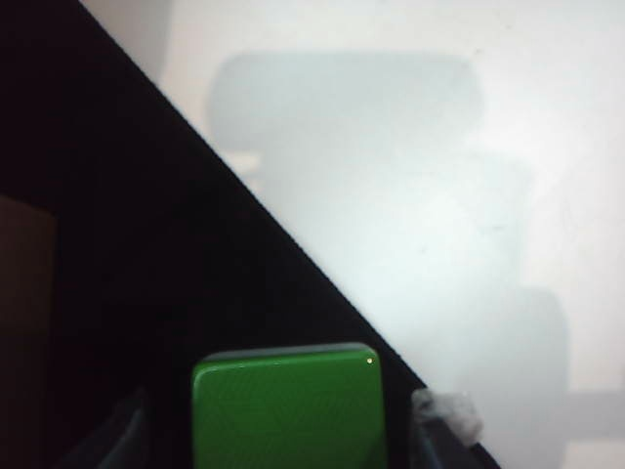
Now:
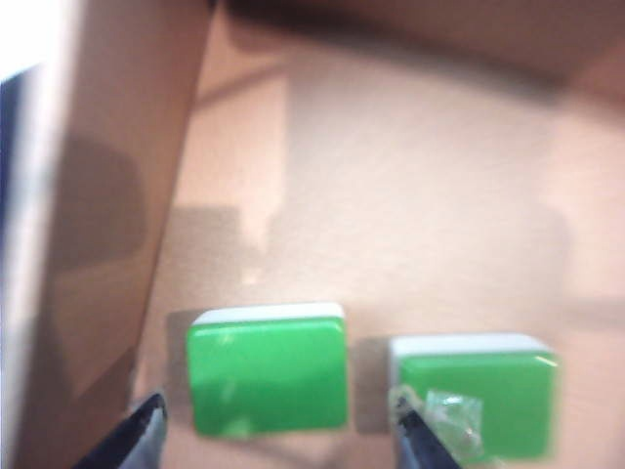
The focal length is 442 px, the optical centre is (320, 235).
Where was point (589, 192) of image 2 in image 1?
out of view
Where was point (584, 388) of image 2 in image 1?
out of view
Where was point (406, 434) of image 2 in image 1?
on the gripper
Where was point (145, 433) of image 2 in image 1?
on the gripper
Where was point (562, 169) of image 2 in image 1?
out of view
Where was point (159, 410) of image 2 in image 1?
on the gripper
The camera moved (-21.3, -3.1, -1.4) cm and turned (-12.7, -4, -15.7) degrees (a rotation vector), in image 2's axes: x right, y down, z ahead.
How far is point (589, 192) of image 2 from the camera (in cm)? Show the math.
Match in image 1: out of view, so can't triangulate
Depth ≈ 13.4 cm
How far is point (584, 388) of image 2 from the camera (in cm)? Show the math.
Match in image 1: out of view, so can't triangulate
Depth ≈ 14.4 cm
